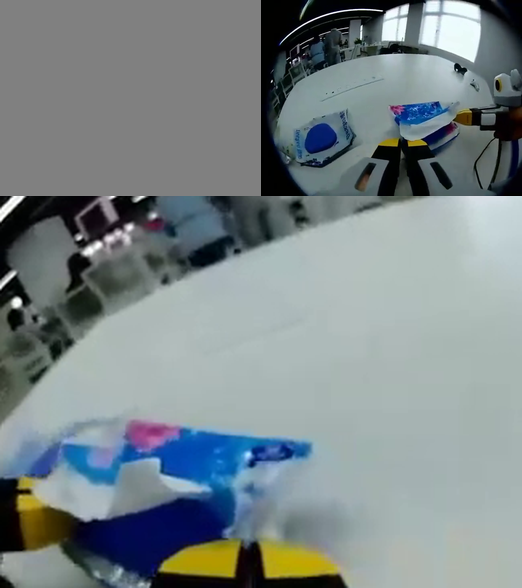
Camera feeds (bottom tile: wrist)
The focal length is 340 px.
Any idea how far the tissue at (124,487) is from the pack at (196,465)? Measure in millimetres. 41 mm
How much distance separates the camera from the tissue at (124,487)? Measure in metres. 0.123 m
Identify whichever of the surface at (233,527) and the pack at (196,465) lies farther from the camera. the pack at (196,465)
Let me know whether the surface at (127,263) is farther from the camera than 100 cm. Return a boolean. true
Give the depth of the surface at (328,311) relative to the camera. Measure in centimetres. 39.2 cm
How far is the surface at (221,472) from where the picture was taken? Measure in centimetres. 14.9 cm
